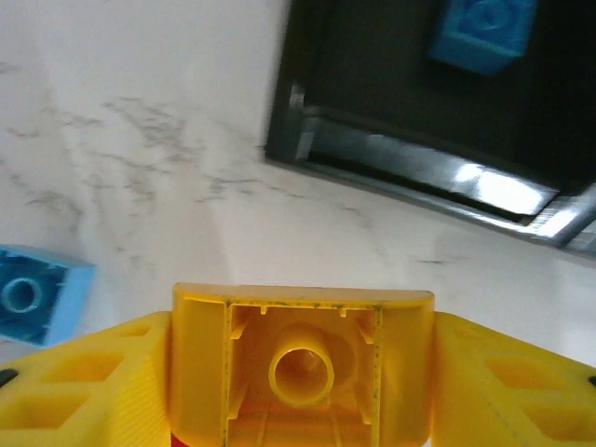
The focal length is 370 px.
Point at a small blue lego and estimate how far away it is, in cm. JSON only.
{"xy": [44, 284], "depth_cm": 14.2}
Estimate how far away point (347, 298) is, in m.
0.079
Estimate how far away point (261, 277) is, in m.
0.163
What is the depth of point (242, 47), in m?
0.172
